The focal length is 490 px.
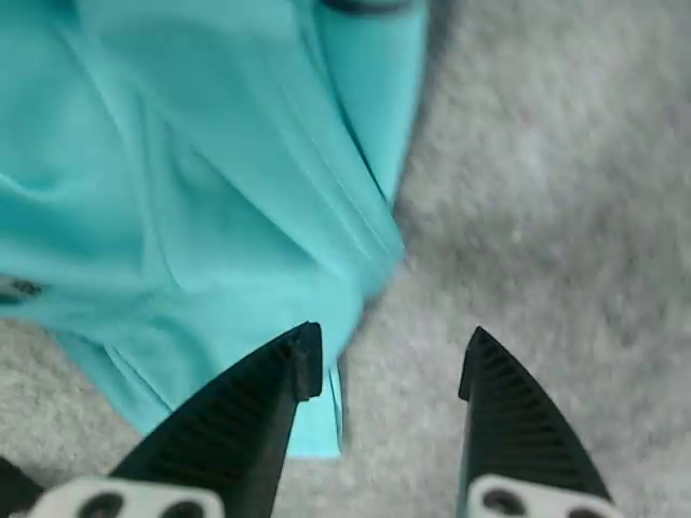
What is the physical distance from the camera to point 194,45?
0.14m

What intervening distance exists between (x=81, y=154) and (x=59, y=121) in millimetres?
11

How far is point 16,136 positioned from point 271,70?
82 mm

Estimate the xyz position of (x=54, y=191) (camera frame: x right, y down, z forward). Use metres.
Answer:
(-0.096, -0.022, 0.155)

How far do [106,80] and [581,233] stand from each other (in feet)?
0.50

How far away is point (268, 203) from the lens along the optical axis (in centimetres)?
15.5

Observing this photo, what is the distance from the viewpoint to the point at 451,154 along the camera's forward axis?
14.8 cm

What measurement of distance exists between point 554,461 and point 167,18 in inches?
5.44

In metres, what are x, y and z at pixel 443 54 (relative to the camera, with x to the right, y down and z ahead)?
(0.024, -0.056, 0.134)

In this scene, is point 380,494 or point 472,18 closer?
point 472,18

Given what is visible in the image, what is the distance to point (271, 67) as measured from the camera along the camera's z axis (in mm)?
136

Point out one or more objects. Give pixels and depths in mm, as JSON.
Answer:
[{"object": "teal shirt", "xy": [194, 162], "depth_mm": 154}]

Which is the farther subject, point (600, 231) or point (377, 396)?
point (377, 396)

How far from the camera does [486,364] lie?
112mm

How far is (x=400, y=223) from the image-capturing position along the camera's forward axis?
0.16 meters

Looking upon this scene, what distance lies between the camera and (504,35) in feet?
0.43

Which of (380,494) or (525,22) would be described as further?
(380,494)

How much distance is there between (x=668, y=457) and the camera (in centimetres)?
20.9
